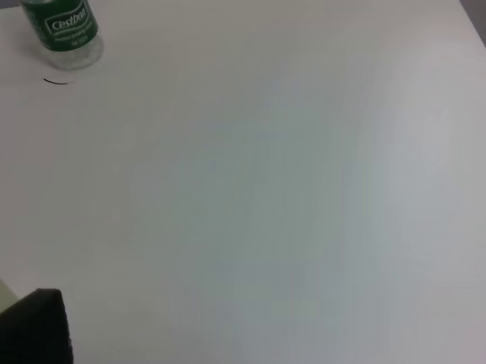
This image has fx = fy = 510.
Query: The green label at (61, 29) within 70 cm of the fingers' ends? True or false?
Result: True
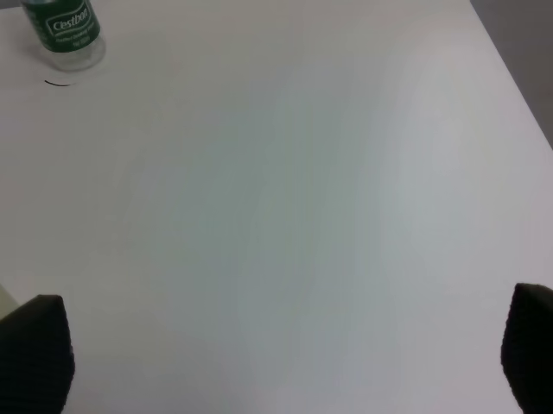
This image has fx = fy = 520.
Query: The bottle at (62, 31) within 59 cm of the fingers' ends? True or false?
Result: True
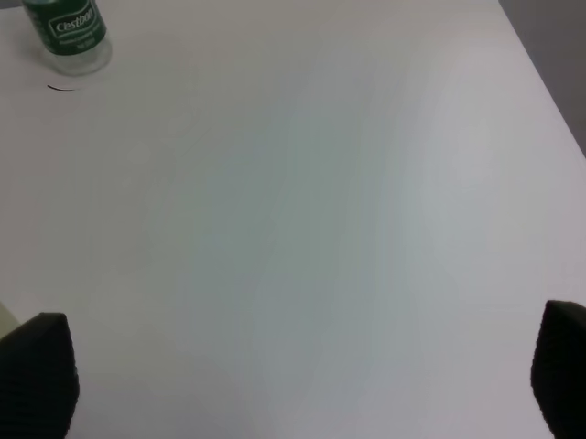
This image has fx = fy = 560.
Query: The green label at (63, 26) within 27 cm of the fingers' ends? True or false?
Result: False
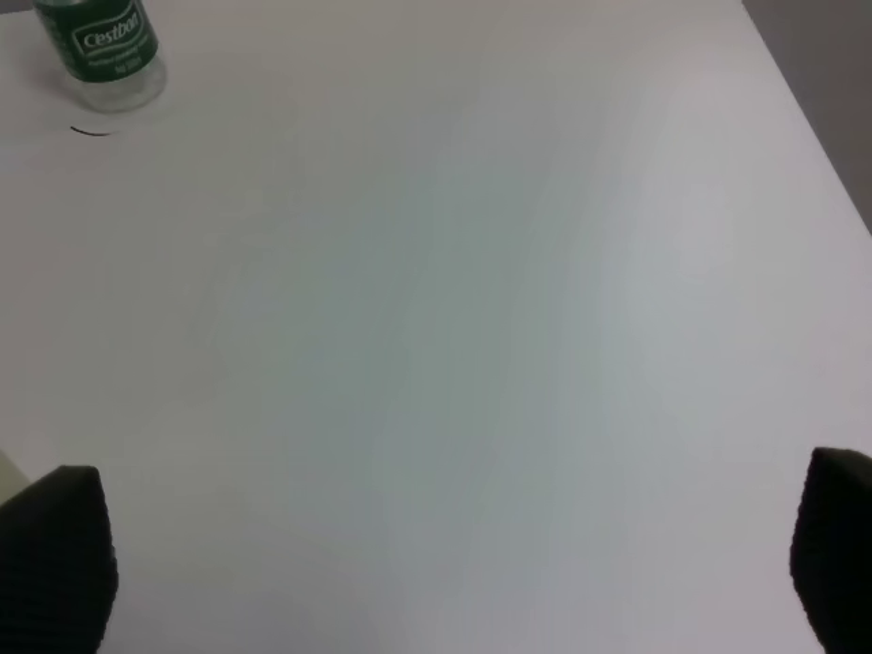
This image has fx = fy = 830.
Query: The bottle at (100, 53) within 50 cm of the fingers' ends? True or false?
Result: True
